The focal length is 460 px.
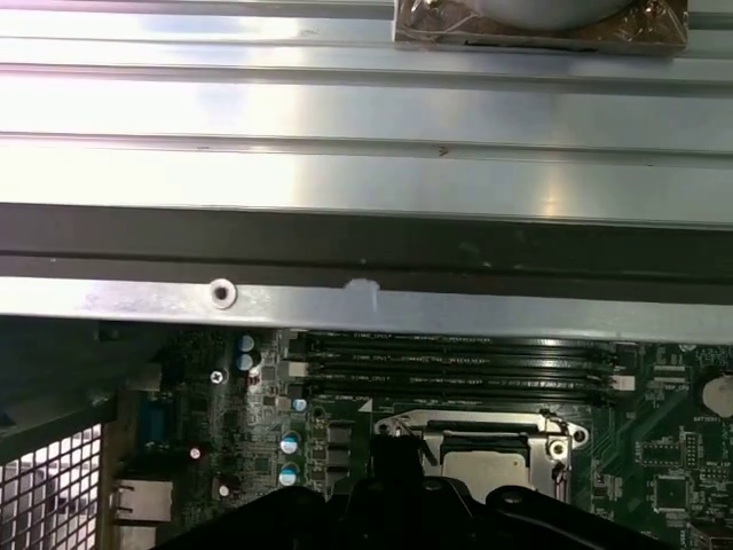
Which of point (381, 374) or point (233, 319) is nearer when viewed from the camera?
point (233, 319)

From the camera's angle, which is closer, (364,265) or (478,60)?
(364,265)

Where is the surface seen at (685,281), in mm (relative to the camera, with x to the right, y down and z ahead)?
(52, 0, 73)

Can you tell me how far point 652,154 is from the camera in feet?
0.834

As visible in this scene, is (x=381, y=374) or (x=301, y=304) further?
(x=381, y=374)

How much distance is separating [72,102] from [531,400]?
0.965ft

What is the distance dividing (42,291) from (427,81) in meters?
0.231

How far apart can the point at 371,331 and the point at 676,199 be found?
0.252 metres

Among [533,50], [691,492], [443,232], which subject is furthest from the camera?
[533,50]

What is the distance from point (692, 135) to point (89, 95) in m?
0.341

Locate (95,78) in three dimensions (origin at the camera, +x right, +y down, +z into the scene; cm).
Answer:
(-15.2, -11.5, 25.5)

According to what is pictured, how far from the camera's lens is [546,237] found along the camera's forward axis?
0.073m

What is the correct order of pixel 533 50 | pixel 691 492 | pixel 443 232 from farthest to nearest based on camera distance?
pixel 533 50 > pixel 691 492 > pixel 443 232

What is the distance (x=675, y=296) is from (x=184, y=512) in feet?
0.745

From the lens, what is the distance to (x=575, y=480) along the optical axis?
217 millimetres

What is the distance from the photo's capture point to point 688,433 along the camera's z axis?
0.714ft

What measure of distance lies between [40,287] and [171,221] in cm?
2.5

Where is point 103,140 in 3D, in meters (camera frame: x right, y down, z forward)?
(-0.147, -0.079, 0.254)

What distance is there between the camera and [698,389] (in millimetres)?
216

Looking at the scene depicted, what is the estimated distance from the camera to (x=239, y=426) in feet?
0.721

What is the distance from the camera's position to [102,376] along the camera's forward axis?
0.479ft

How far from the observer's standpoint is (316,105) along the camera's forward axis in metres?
0.255

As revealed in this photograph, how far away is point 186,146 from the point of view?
25.4cm
